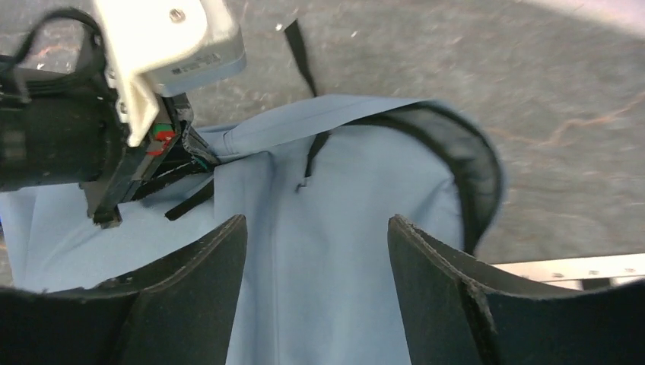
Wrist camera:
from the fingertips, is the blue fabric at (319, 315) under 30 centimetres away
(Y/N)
Y
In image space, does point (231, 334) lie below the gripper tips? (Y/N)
Y
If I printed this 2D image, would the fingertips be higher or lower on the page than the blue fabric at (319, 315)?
higher
